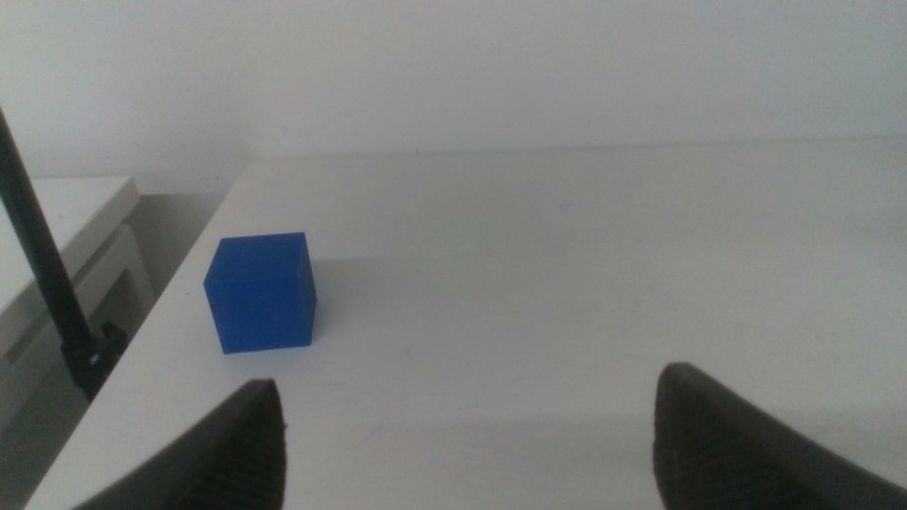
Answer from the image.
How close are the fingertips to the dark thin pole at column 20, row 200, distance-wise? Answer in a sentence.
I estimate 43.1 cm.
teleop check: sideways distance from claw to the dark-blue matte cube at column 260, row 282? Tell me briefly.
11.3 cm to the left, approximately.
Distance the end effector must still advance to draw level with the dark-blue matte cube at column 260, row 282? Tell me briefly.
Roughly 23.2 cm ahead of the tips.
